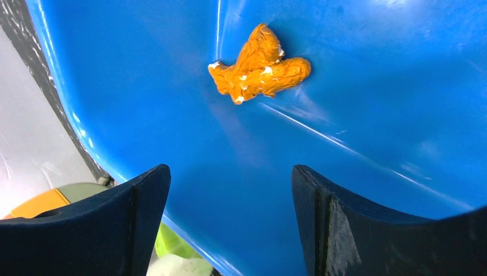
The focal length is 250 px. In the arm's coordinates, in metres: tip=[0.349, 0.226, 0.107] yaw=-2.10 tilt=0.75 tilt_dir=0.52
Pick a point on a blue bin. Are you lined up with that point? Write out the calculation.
Blue bin: at (379, 122)
Going straight down, the gripper lands at: (298, 119)
Error right in the image ≈ 0.060 m
Error up in the image ≈ 0.015 m
Image right, in the arm's axes = (cos(yaw), sin(yaw)) = (cos(-2.10), sin(-2.10)) = (-0.505, -0.863)
Image up, in the arm's axes = (-sin(yaw), cos(yaw)) = (0.863, -0.505)
Move = error right · image right + error up · image up = 0.060 · (-0.505, -0.863) + 0.015 · (0.863, -0.505) = (-0.017, -0.059) m
Goal = tip + move = (0.349, 0.226) + (-0.017, -0.059) = (0.332, 0.167) m
Distance to move = √((-0.017)² + (-0.059)²) = 0.061 m
Lined up (within 0.02 m)? 0.061 ≥ 0.02, so no
